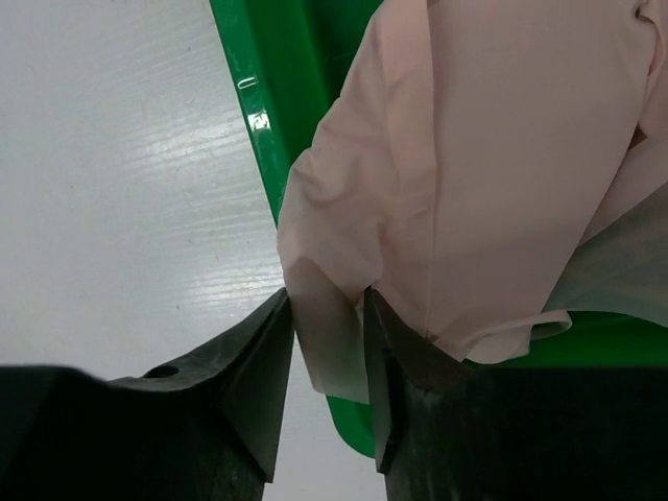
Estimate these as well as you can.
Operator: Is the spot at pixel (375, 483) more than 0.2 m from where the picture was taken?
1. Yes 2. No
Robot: 1
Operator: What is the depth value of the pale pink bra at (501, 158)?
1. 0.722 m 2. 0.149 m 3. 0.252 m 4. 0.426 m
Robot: 2
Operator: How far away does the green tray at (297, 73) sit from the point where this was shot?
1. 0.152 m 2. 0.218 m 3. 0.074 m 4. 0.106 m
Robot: 1
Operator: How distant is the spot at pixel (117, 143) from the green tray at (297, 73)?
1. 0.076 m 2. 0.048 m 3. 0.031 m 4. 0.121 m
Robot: 4
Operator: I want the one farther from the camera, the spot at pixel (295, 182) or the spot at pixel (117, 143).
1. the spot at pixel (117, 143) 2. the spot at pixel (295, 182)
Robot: 1
